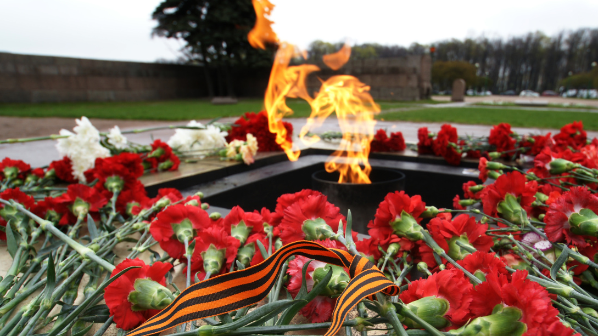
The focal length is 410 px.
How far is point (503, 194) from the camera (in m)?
0.408
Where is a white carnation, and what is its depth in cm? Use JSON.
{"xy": [82, 147], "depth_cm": 69.4}
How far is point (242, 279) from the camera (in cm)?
30.0
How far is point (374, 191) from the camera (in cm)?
68.0
